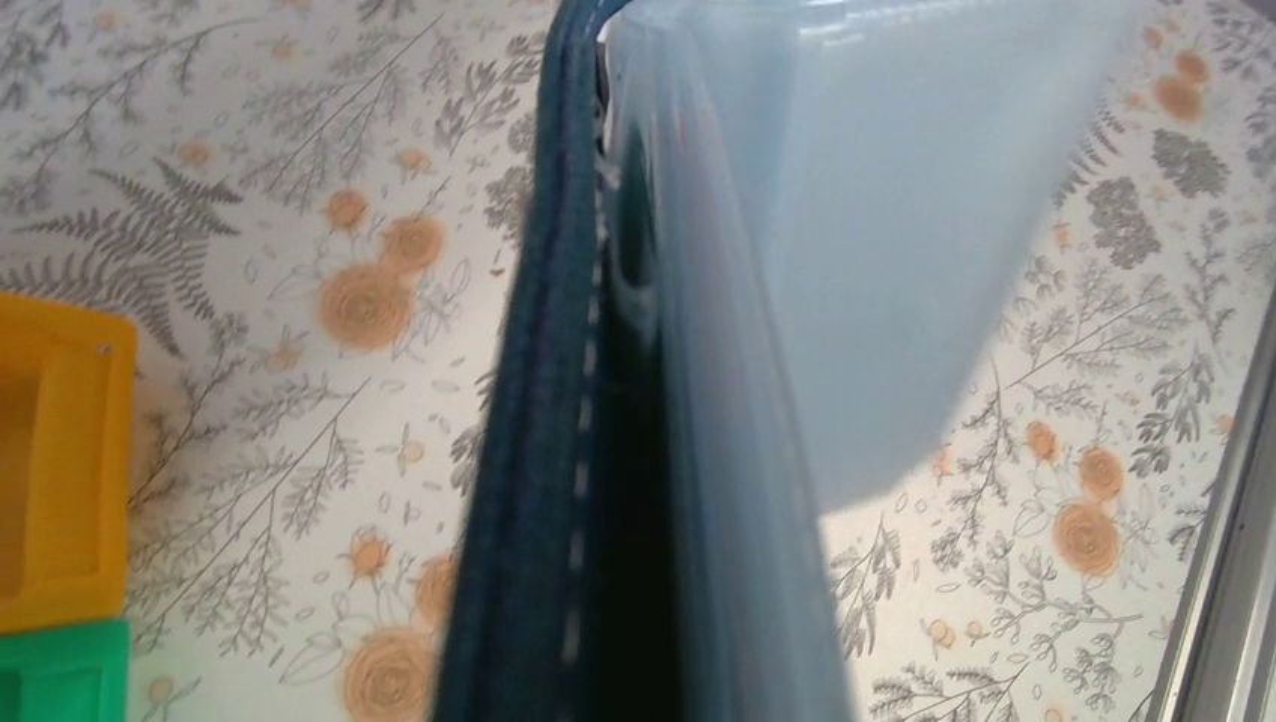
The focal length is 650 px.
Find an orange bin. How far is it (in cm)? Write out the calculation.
Pixel: (68, 346)
Edges: (67, 306), (67, 623)
Span in the image = 623 − 306 = 317 px
Actual span ≈ 11.9 cm
Depth = focal length × actual span / span in the image = 650 × 11.9 / 317 = 24.4 cm
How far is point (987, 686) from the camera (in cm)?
31.8
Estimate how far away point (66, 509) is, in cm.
23.6
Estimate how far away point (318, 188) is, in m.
0.337
